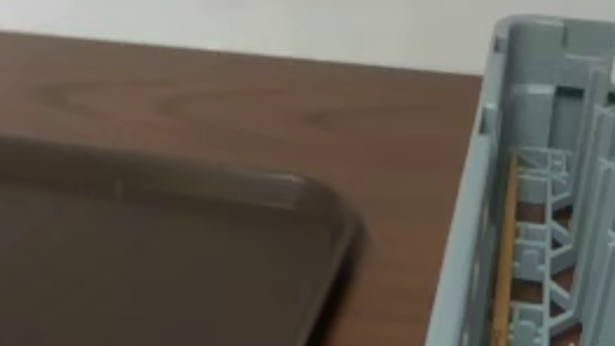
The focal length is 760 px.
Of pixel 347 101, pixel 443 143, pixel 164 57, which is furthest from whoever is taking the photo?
pixel 164 57

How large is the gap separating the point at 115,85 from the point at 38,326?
0.266 metres

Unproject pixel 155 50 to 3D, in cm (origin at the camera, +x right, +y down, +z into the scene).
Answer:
(-12.1, -10.1, 65.4)

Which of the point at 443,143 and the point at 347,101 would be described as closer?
the point at 443,143

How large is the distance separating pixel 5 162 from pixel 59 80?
135mm

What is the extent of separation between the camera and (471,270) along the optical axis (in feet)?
0.787

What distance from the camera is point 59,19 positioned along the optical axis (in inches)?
26.72

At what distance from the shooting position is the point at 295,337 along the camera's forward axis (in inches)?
13.75

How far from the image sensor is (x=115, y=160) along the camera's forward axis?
47.1 centimetres

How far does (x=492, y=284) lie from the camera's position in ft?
1.109

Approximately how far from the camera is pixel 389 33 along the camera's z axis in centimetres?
60.6

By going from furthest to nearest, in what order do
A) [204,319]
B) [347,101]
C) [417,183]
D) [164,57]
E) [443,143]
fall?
[164,57], [347,101], [443,143], [417,183], [204,319]

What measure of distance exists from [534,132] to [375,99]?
5.66 inches

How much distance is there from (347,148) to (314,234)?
102mm

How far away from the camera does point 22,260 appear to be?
41.0 centimetres

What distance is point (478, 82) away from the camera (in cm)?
59.0

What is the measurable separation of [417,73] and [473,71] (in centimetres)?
4.6

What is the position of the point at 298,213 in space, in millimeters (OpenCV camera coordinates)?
(-3, 23, 438)

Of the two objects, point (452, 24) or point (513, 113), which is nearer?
point (513, 113)

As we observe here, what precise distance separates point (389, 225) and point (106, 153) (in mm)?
175

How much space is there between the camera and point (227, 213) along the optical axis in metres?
0.440

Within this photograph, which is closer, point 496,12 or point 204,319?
point 204,319

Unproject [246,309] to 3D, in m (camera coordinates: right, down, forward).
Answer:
(-0.027, 0.065, 0.370)
